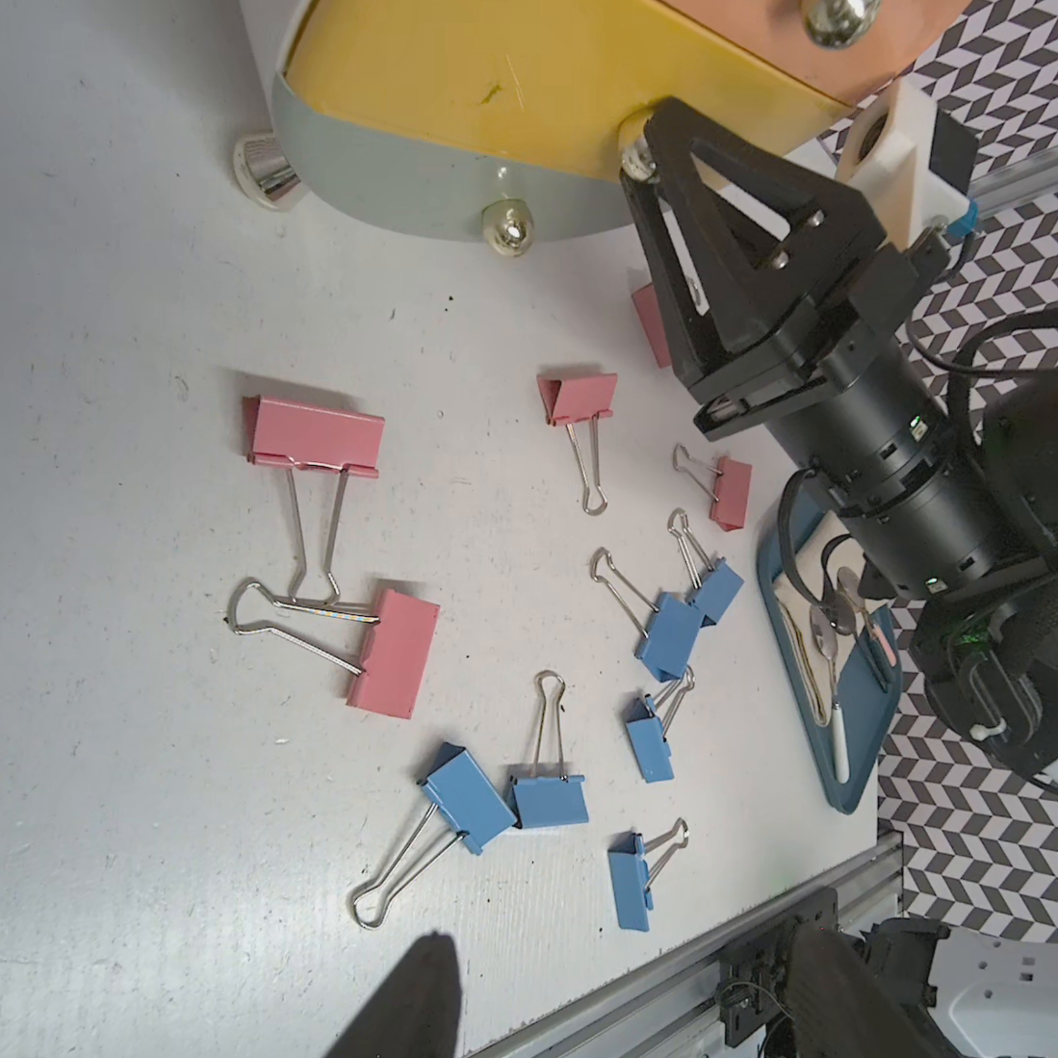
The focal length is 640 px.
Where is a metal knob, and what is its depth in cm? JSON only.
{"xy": [826, 15], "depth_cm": 18.6}
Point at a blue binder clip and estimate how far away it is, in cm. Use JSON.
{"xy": [551, 797], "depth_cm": 36.4}
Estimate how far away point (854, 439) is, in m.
0.250
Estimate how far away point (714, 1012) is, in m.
0.494
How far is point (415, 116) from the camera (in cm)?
20.4
